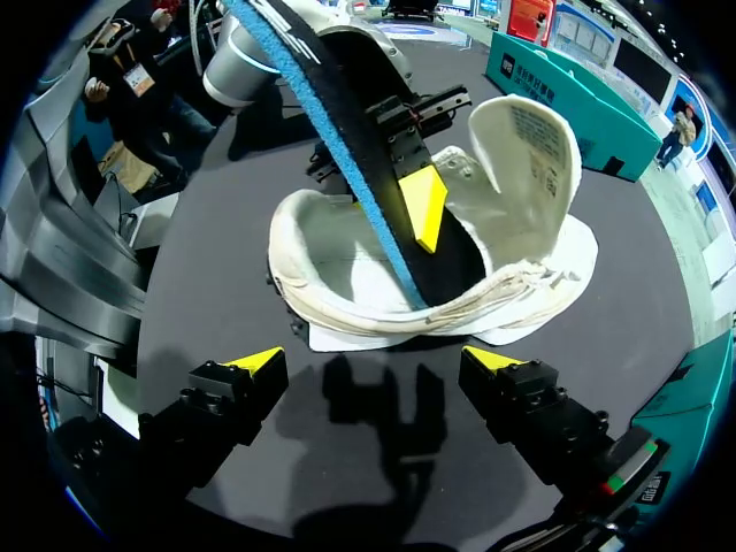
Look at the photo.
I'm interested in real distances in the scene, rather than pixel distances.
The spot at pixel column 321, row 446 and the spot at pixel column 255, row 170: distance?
About 335 millimetres
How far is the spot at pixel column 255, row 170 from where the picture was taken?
About 295 millimetres
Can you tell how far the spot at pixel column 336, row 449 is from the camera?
About 154 millimetres
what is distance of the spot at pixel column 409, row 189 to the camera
About 119 millimetres
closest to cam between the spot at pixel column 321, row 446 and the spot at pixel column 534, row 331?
The spot at pixel column 321, row 446
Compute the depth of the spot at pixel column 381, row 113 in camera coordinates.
About 141 millimetres
